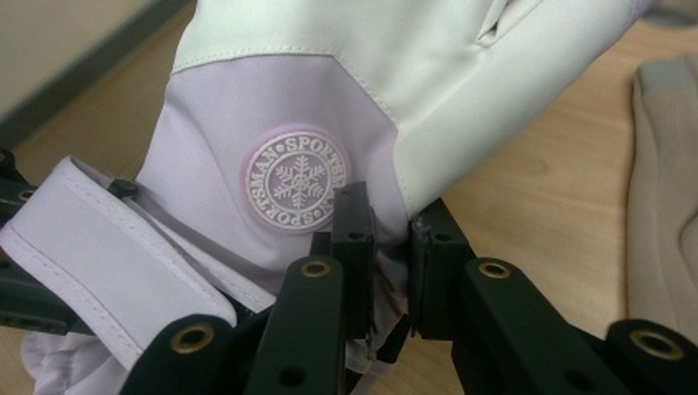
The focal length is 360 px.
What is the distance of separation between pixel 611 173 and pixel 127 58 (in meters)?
0.284

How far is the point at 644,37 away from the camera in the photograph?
24.0cm

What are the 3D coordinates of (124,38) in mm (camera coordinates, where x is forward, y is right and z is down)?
(201, -127, -90)

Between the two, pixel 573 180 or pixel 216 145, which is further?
pixel 573 180

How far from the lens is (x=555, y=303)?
170 mm

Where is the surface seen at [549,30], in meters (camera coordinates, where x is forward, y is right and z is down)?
(0.079, 0.045, -0.037)

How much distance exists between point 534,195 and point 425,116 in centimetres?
13.8

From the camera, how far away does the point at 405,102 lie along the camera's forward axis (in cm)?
9.2

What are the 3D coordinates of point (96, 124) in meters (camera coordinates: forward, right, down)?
(0.213, -0.151, -0.044)

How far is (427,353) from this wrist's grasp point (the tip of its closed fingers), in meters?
0.093

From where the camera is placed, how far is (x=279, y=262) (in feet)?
0.318

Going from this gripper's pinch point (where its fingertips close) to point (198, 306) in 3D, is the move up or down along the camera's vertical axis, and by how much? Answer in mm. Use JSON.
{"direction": "down", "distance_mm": 19}

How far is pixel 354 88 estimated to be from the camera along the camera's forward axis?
0.091 metres

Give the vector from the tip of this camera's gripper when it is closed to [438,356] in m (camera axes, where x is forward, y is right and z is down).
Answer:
(0.056, 0.034, 0.069)

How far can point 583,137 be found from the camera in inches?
8.30

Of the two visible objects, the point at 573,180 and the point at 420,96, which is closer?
the point at 420,96

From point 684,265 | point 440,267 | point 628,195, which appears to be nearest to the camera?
point 440,267

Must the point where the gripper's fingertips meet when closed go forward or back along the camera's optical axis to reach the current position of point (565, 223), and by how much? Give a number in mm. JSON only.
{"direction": "forward", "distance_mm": 76}

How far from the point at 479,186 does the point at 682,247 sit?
0.097 m

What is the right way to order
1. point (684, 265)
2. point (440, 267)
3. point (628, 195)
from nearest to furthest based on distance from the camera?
1. point (440, 267)
2. point (684, 265)
3. point (628, 195)

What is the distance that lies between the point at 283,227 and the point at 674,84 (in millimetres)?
234

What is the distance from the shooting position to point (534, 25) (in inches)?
3.14

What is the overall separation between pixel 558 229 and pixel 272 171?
0.163 metres

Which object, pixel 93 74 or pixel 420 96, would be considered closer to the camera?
pixel 420 96

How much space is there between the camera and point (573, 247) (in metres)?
0.181

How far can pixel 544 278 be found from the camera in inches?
6.93

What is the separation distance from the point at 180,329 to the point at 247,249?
38mm
